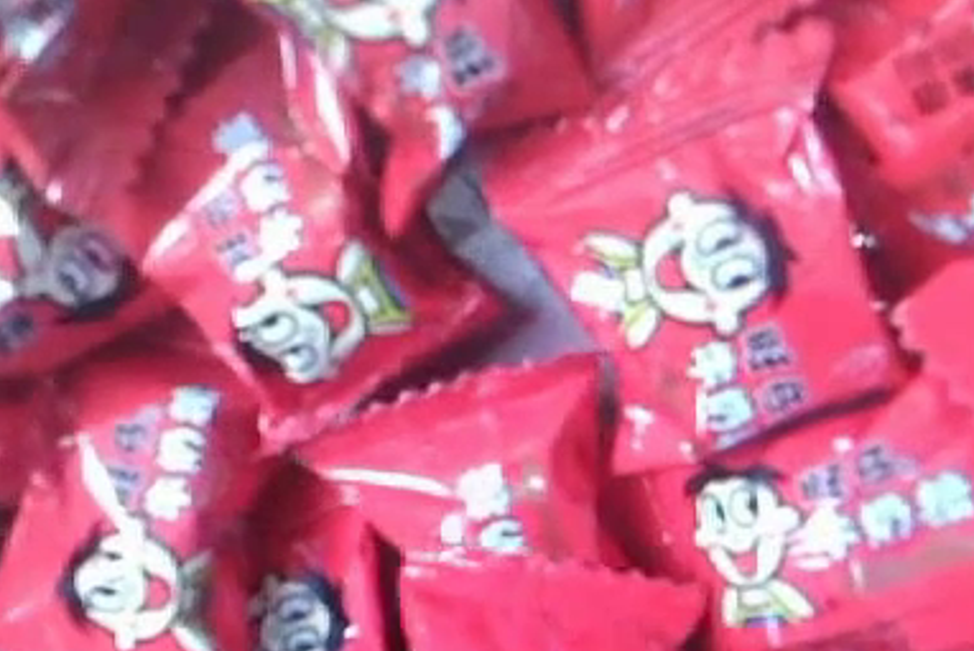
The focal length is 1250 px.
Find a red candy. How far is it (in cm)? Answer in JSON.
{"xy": [110, 619], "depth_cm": 11.4}
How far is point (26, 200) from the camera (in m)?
0.11
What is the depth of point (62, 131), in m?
0.11
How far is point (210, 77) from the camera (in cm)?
11.0
